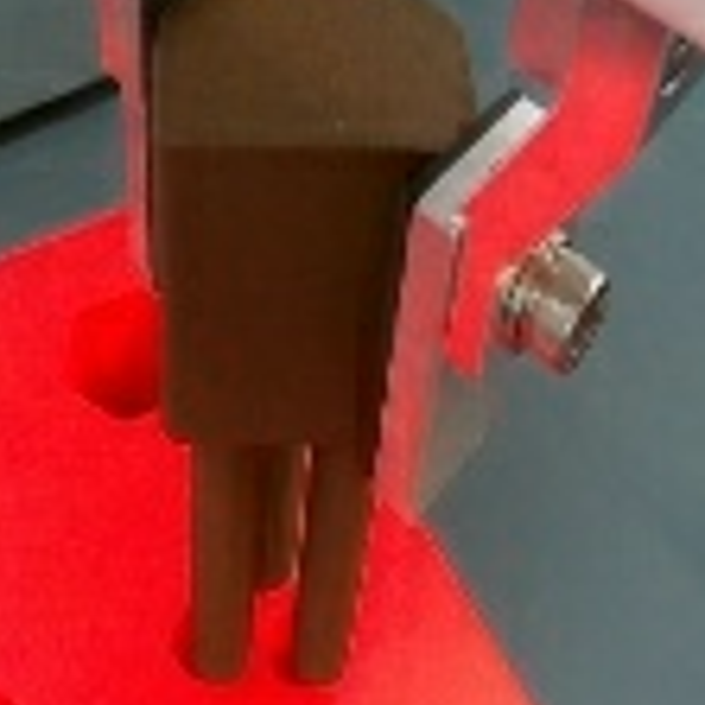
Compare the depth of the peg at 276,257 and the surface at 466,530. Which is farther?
the surface at 466,530
